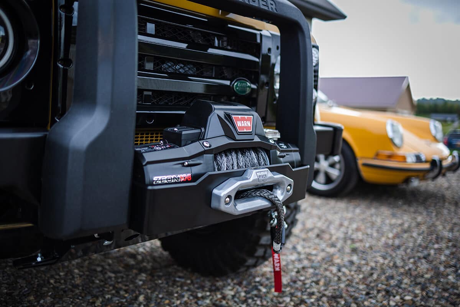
From the camera, how far is the off-road tire at pixel [227, 244]? I need it in meters.
About 2.72 m

depth of the black winch body at pixel [195, 175]
I need it in meters.
About 1.71 m

Find the distance between the winch control box and the camera. I need it in meters.
About 1.75 m

What's the depth of the black plastic bumper cover at pixel [195, 202] in this frame? I need it in meters.
About 1.70 m

Which object has the greater depth, the surface at [188, 71] or the surface at [205, 211]?
The surface at [188, 71]

The black winch body at pixel [195, 175] to the off-road tire at pixel [227, 244], how far? I need it in meters.
About 1.09 m

Estimate the distance between the camera and the surface at [6, 151]. I need it in meters.
About 1.53 m

So how far away from us is the surface at [175, 154] in this picture? I need it in meters.
About 1.69 m

